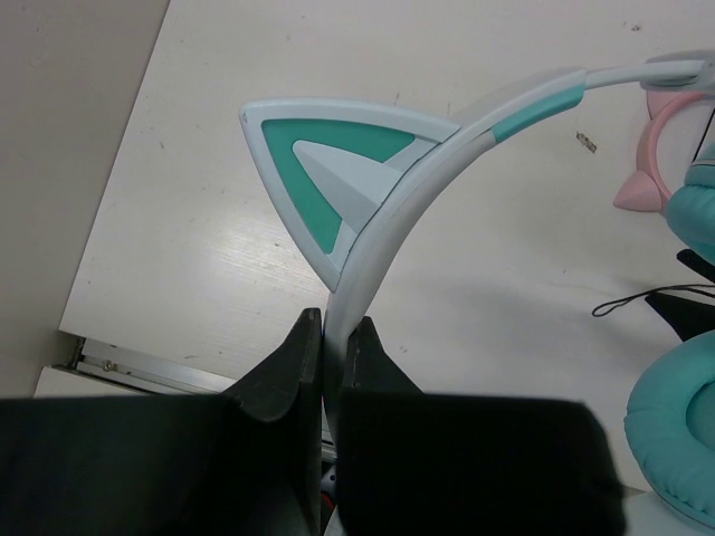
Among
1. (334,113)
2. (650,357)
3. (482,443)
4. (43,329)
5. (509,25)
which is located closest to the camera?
(482,443)

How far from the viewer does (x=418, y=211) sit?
0.113m

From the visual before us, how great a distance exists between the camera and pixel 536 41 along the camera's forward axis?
1.787 ft

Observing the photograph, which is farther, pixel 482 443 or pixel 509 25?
pixel 509 25

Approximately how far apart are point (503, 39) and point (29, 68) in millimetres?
509

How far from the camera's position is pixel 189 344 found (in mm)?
496

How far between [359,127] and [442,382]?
0.435 m

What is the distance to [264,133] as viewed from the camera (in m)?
0.110

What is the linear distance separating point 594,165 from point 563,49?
15.3 centimetres

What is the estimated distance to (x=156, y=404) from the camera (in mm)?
35

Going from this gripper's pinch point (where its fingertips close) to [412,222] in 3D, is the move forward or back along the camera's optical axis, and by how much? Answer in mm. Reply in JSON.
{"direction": "back", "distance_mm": 35}

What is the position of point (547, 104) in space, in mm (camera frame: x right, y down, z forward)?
(44, -39, 101)

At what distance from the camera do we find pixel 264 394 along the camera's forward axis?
0.077 m

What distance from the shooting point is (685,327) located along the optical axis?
1.155ft

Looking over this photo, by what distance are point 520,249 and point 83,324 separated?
51.2 cm

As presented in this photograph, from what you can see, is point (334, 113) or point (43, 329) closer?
point (334, 113)

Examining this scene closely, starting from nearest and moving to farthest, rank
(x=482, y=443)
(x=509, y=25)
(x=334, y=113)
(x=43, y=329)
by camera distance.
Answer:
(x=482, y=443) < (x=334, y=113) < (x=43, y=329) < (x=509, y=25)

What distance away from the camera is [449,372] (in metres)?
0.502

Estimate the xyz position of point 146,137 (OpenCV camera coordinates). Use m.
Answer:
(-0.250, -0.160, 0.518)

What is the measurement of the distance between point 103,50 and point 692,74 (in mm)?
528

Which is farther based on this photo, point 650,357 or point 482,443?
point 650,357

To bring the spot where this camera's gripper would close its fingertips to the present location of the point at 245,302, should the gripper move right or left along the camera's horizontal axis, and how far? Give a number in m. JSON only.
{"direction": "left", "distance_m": 0.123}

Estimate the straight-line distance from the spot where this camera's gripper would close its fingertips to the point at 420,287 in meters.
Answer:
0.369

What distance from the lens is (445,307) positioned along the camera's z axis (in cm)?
50.9

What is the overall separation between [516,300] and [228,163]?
0.375 m

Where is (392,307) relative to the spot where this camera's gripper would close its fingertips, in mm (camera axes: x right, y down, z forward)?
(47, 24, 358)

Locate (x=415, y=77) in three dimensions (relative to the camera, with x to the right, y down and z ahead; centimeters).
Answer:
(7.0, -23.9, 53.6)
